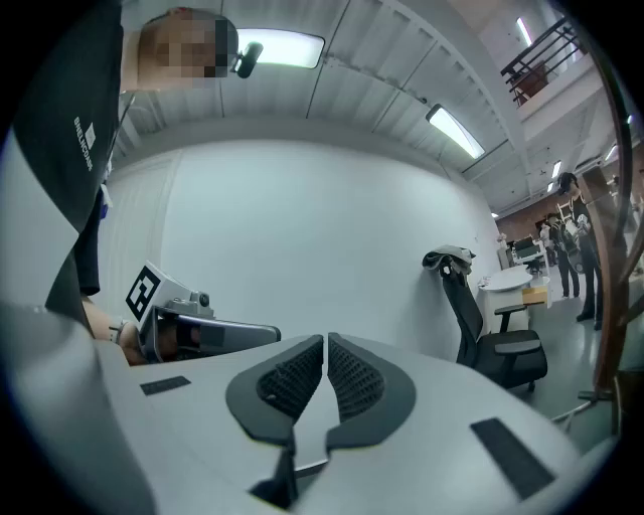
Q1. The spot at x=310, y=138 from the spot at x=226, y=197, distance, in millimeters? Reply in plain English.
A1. The estimated distance from the spot at x=226, y=197 to the spot at x=310, y=138 is 844 mm.

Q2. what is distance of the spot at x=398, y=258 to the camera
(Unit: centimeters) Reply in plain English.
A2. The spot at x=398, y=258 is at a depth of 100.2 cm.

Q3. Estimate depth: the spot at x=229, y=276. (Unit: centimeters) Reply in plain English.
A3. Along the camera's viewing axis, the spot at x=229, y=276 is 65.6 cm out.

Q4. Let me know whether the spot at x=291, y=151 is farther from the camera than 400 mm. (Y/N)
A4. Y

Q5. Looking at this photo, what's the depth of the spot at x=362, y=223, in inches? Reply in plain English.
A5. From the lens, the spot at x=362, y=223 is about 38.5 in away.

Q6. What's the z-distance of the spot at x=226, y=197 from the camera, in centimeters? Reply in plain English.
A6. In camera coordinates, the spot at x=226, y=197 has a depth of 74.5 cm.

